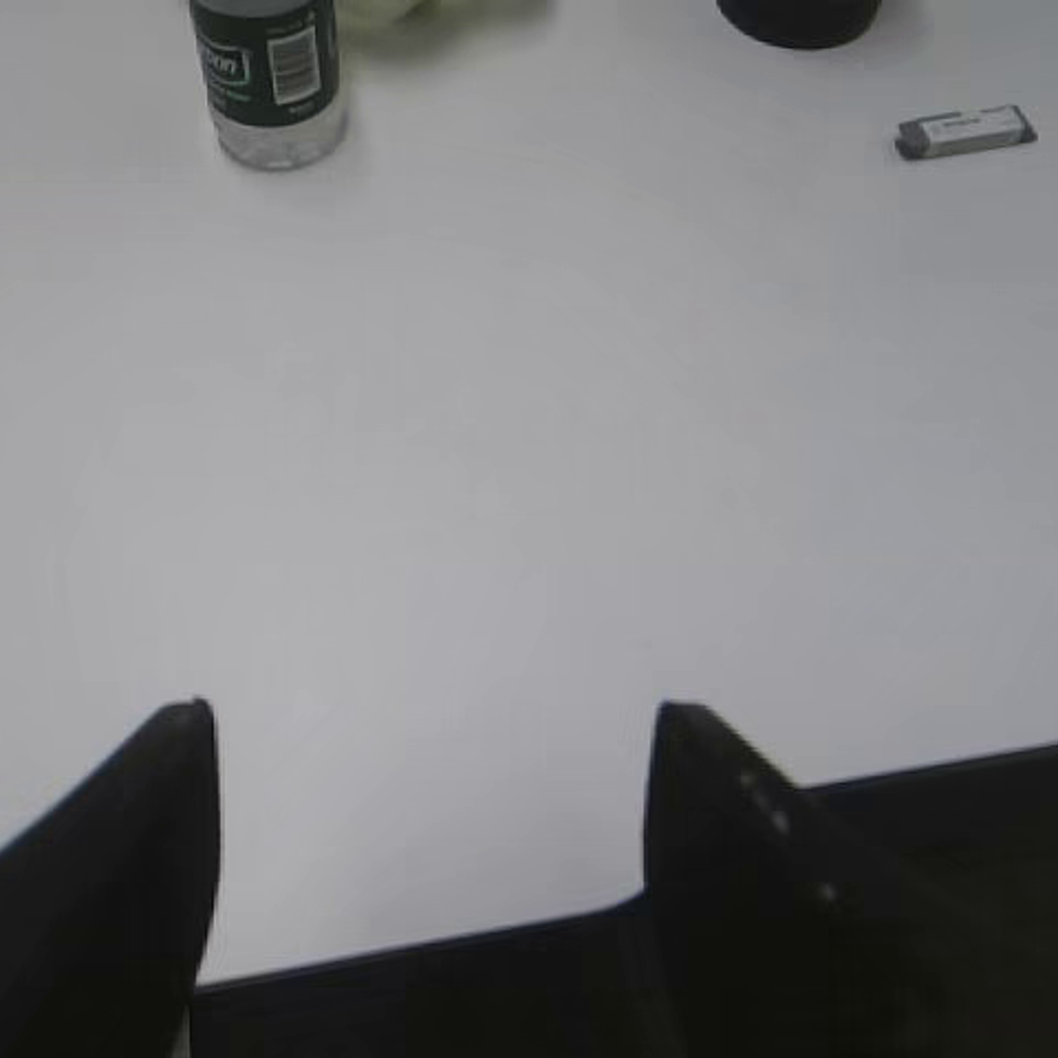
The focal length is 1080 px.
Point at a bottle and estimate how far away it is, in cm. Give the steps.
Position in the image: (265, 49)
Edges: (208, 88), (337, 74)
Apparent span = √((337 − 208)² + (88 − 74)²) = 130 px
Real span ≈ 5.3 cm
Distance from the camera = focal length × real span / apparent span = 1080 × 5.3 / 130 = 44.0 cm
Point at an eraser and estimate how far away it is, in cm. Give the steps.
Position in the image: (1001, 126)
Edges: (895, 141), (1028, 122)
Apparent span = √((1028 − 895)² + (141 − 122)²) = 134 px
Real span ≈ 6.0 cm
Distance from the camera = focal length × real span / apparent span = 1080 × 6.0 / 134 = 48.4 cm
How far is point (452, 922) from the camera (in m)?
0.302
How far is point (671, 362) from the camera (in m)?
0.412
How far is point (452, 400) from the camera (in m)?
0.401
